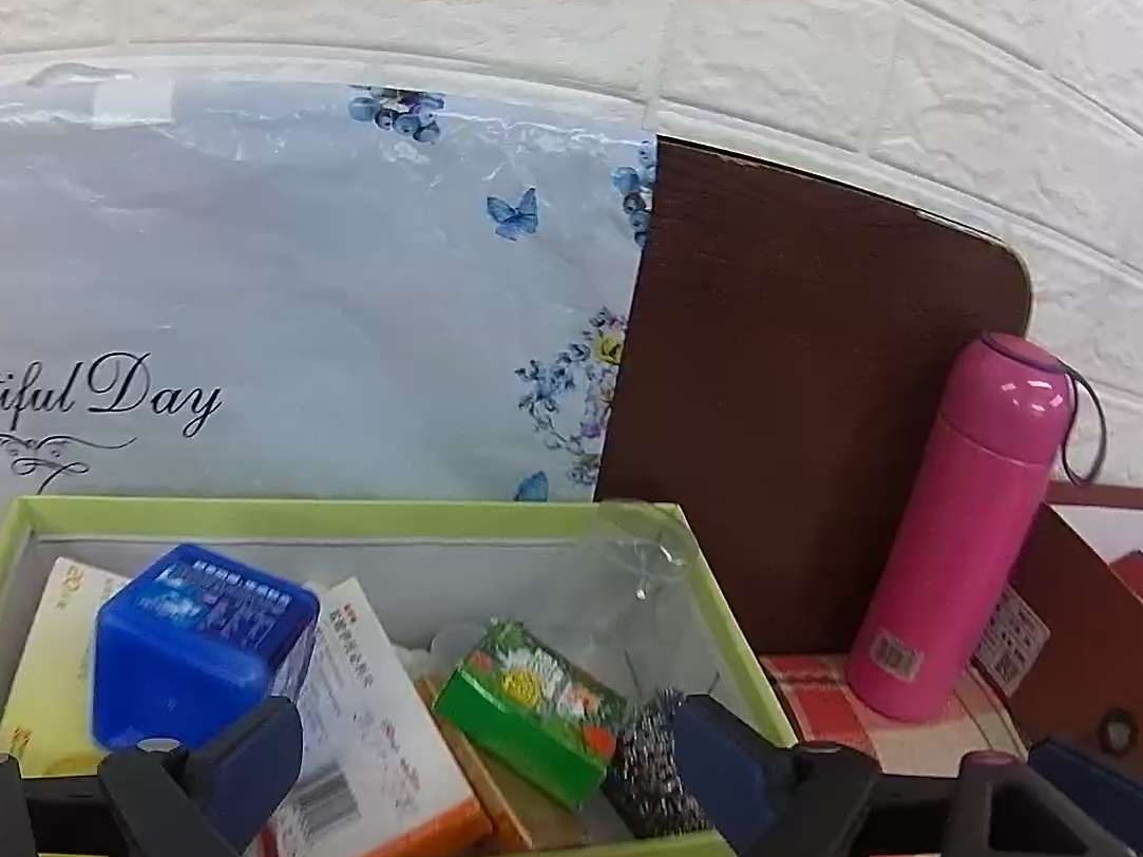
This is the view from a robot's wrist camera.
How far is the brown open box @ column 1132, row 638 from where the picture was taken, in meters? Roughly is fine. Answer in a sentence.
Relative to the camera, the brown open box @ column 1132, row 638 sits at a depth of 0.29 meters.
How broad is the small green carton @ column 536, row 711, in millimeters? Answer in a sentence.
The real-world width of the small green carton @ column 536, row 711 is close to 61 millimeters.
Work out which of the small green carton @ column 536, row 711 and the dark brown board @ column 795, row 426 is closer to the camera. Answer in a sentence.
Of the two, the small green carton @ column 536, row 711 and the dark brown board @ column 795, row 426, the one nearest the camera is the small green carton.
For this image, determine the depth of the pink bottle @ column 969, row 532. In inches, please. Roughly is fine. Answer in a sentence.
The pink bottle @ column 969, row 532 sits 12 inches from the camera.
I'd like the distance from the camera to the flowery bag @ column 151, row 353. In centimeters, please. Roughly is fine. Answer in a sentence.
From where the picture was taken, the flowery bag @ column 151, row 353 is about 27 centimeters away.
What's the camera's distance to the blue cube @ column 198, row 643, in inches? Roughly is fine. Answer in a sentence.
The depth of the blue cube @ column 198, row 643 is 8 inches.
